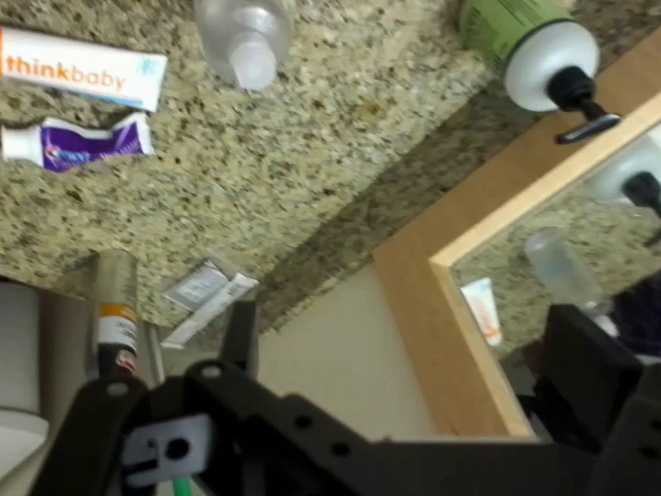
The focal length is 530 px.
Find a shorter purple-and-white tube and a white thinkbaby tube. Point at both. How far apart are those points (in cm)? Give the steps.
Shorter purple-and-white tube: pixel (83, 143), depth ≈ 47.6 cm
White thinkbaby tube: pixel (54, 66), depth ≈ 41.6 cm
Difference in the image plane ≈ 4.8 cm
Depth difference = 47.6 - 41.6 = 6.0 cm
Distance = sqrt(difference in the image plane^2 + depth difference^2) = sqrt(4.8^2 + 6.0^2) = 7.7 cm
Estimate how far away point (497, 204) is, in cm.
47.0
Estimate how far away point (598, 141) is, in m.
0.432
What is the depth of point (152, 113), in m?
0.491
